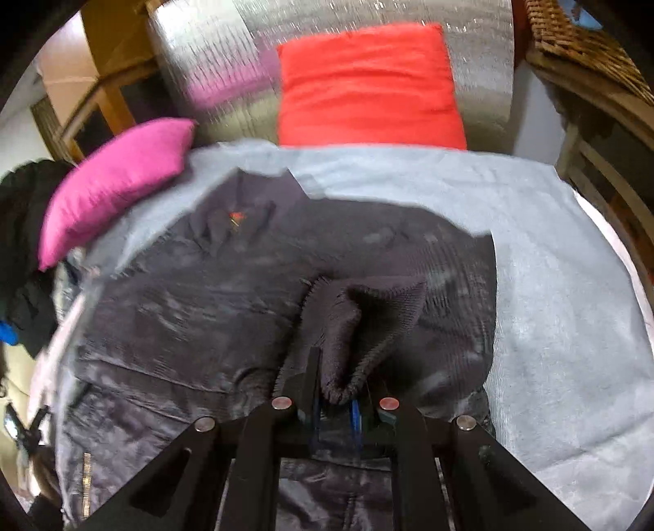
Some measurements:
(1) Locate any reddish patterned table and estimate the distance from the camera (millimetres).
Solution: I'd need a view that shows the reddish patterned table, and this one doesn't.
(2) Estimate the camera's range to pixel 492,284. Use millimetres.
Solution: 170mm
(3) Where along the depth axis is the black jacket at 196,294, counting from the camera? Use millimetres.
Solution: 246mm
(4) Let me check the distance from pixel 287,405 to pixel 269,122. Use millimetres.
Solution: 797mm
